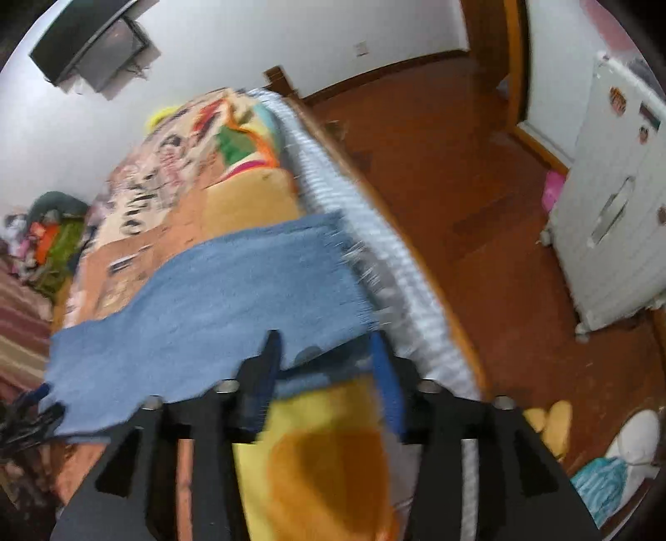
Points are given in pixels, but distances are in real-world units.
direct distance the point at (472,157)–the point at (453,414): 1093 millimetres
front-most of the point at (357,105), the point at (270,85): the point at (270,85)
the wooden floor at (479,187) distance from lens: 779 millimetres
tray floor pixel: not in view
